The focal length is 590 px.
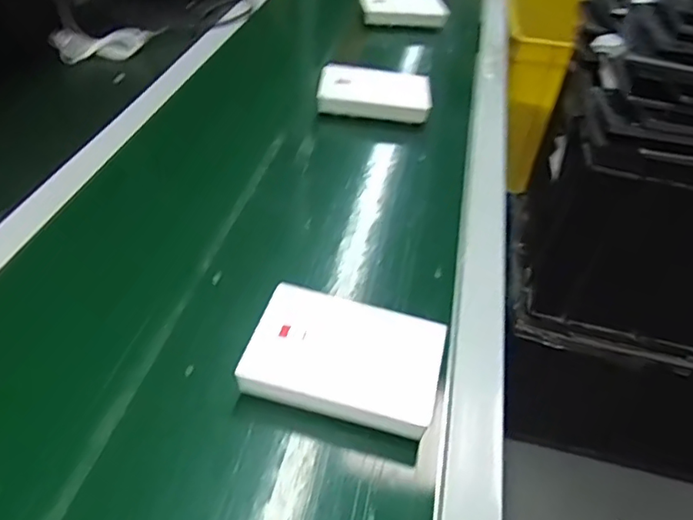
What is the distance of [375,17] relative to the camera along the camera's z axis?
1140 mm

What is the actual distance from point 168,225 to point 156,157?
275 mm

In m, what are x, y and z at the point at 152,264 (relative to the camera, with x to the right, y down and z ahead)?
(-0.754, 0.017, 2.273)

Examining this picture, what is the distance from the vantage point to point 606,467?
4.368 feet

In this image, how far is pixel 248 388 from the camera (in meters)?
0.43

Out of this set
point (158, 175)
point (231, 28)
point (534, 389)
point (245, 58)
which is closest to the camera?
point (231, 28)

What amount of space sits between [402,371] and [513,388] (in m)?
0.89

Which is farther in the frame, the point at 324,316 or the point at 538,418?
the point at 538,418

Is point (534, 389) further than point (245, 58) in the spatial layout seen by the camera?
No

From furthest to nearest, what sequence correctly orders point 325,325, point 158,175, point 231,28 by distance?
point 158,175 → point 231,28 → point 325,325

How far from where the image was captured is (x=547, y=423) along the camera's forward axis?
1324mm

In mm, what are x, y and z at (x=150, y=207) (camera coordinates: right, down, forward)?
(-720, -193, 2145)

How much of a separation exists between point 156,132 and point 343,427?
5.757ft

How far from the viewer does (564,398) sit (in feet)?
4.10

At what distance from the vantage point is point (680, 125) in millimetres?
810

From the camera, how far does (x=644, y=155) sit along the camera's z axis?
834 mm

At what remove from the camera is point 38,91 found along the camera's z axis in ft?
2.78

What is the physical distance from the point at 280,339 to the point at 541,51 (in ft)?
3.44

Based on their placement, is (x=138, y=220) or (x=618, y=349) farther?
(x=138, y=220)

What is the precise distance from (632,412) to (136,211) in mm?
1721

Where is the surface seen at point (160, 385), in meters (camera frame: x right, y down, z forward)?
(-0.151, 0.101, 0.473)

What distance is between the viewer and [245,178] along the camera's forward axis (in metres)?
2.03

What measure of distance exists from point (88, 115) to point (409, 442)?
719 millimetres
